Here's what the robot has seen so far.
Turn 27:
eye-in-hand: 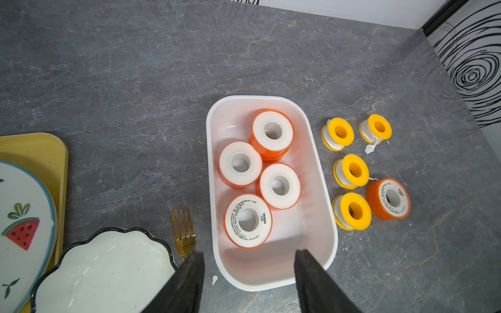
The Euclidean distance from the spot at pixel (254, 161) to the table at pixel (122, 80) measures 274 mm.
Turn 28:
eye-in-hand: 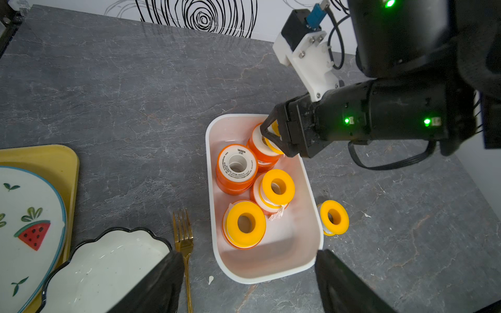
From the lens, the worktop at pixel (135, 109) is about 349 mm away.
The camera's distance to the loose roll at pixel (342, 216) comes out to 327 mm.
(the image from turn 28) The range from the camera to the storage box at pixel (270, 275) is 223 mm.
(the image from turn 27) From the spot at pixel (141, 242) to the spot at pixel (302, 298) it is 217 mm.
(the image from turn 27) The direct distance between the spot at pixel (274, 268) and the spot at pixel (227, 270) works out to 84 mm.
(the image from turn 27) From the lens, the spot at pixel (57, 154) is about 248 mm away.
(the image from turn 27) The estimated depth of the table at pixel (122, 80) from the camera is 314 mm.
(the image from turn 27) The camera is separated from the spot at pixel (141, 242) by 223 mm.
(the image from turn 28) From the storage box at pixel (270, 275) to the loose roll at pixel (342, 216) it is 183 mm.
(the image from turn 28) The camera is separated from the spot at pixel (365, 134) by 171 mm.
